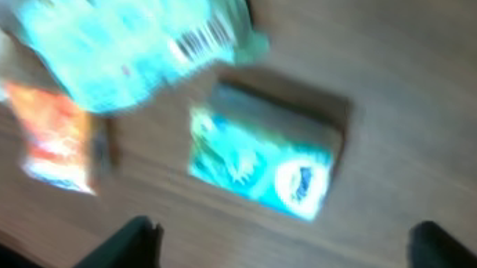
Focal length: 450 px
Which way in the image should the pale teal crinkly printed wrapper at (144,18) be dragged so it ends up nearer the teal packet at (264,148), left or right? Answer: Right
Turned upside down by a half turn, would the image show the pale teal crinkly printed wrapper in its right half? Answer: Yes
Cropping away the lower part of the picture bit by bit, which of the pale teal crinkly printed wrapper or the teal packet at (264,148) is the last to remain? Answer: The pale teal crinkly printed wrapper
